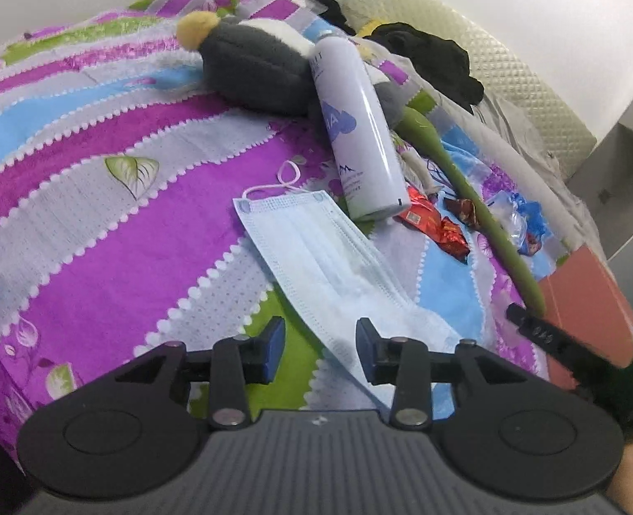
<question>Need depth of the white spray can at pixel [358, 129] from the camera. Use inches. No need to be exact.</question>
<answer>About 11 inches.</answer>
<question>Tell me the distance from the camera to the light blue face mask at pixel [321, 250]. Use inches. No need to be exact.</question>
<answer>About 9 inches.</answer>
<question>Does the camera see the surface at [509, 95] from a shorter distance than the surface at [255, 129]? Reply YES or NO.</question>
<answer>NO.</answer>
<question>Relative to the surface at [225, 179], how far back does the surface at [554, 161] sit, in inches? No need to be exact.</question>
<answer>About 32 inches.</answer>
